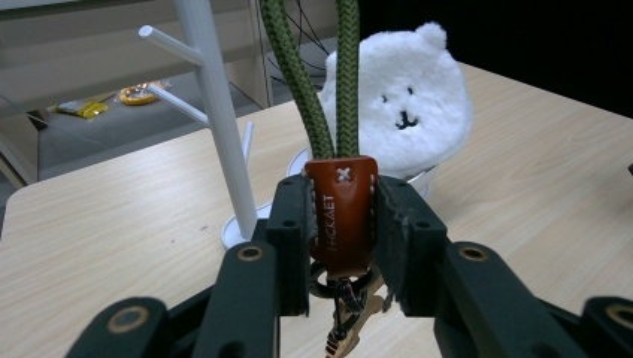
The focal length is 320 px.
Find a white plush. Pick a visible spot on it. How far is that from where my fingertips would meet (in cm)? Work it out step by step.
Where the fingertips would meet: pixel (345, 197), depth ~ 11.2 cm
White plush: pixel (414, 100), depth ~ 29.4 cm
Forward = object depth - fingertip depth = 29.4 - 11.2 = 18.2 cm
Right of the fingertips ~ 8.0 cm
Down from the fingertips ~ -7.7 cm
Total distance = sqrt(forward**2 + right**2 + down**2) = sqrt(18.2**2 + 8.0**2 + (-7.7)**2) = 21.3 cm
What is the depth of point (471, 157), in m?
0.43
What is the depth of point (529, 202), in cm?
36.3
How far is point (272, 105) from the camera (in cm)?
175.6
